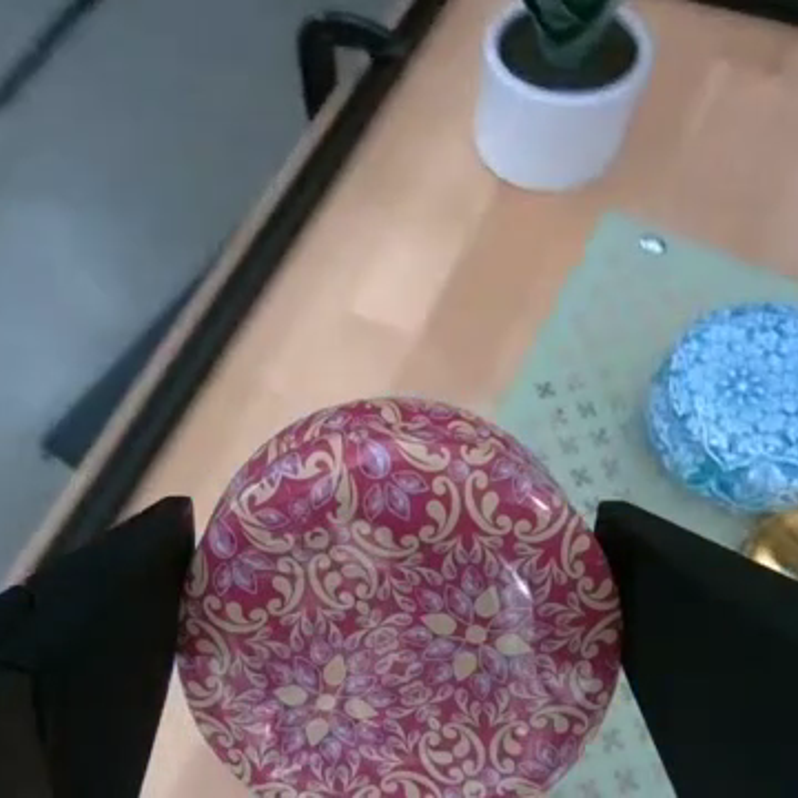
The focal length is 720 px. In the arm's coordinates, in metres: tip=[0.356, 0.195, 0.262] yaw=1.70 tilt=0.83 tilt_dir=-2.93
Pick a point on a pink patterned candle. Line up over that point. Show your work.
Pink patterned candle: at (397, 588)
Going straight down, the gripper lands at: (392, 531)
Gap right in the picture ≈ 0.001 m
Gap up in the picture ≈ -0.010 m
Picture right, in the arm's axes = (cos(yaw), sin(yaw)) = (cos(1.70), sin(1.70)) = (-0.129, 0.992)
Picture up, in the arm's axes = (-sin(yaw), cos(yaw)) = (-0.992, -0.129)
Move = gap right * picture right + gap up * picture up = 0.001 * (-0.129, 0.992) + (-0.010) * (-0.992, -0.129) = (0.010, 0.002) m
Goal = tip + move = (0.356, 0.195) + (0.010, 0.002) = (0.366, 0.197) m
Length of the move = sqrt(0.010^2 + 0.002^2) = 0.010 m
Lined up before the move (within 0.02 m)? 0.010 < 0.02, so yes
